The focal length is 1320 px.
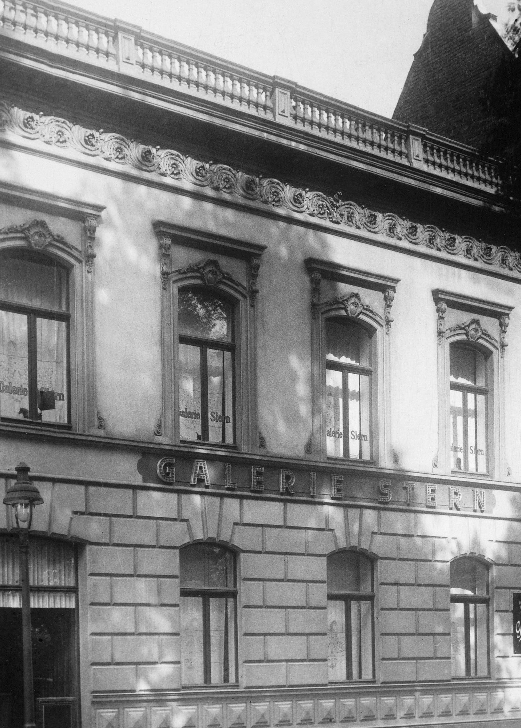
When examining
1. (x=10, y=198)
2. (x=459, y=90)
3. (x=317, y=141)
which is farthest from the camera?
(x=459, y=90)

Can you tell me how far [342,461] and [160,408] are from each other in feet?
13.0

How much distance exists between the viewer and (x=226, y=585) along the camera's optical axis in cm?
2039

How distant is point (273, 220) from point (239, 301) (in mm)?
1595

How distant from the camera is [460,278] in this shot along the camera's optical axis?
24.7 m

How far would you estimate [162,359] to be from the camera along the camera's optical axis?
19729mm

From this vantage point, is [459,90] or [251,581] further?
[459,90]

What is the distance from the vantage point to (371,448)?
75.0ft

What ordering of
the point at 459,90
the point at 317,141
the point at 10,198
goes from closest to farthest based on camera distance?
the point at 10,198 → the point at 317,141 → the point at 459,90

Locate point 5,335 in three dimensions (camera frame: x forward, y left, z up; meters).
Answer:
(18.25, 3.52, 0.40)

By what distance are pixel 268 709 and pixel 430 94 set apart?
1588 centimetres

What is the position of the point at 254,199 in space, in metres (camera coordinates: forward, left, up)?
(21.36, 0.09, 2.66)

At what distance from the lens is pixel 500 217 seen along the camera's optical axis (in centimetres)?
2530

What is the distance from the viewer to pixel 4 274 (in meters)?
18.3

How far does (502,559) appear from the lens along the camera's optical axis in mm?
24697

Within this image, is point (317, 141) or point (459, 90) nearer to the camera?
point (317, 141)

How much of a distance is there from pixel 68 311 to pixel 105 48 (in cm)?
402

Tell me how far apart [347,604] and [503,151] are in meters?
9.99

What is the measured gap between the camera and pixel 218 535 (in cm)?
2005

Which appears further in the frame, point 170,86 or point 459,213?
point 459,213

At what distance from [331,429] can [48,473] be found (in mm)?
5904

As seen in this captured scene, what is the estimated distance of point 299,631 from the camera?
21.0 meters

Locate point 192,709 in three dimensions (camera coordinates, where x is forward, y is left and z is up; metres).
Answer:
(19.37, 0.99, -5.07)
